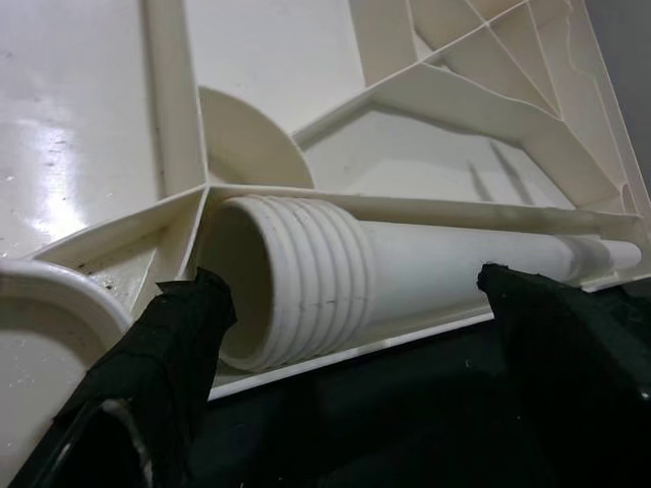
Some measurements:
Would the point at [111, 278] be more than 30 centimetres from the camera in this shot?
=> No.
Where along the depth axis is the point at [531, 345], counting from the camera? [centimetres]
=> Its depth is about 7.8 centimetres.
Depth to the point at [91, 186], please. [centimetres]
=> That's 12.8 centimetres.
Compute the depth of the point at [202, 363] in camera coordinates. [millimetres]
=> Around 81 millimetres.
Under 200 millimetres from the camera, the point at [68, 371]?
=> Yes.
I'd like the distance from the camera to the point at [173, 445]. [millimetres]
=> The depth is 70 millimetres.
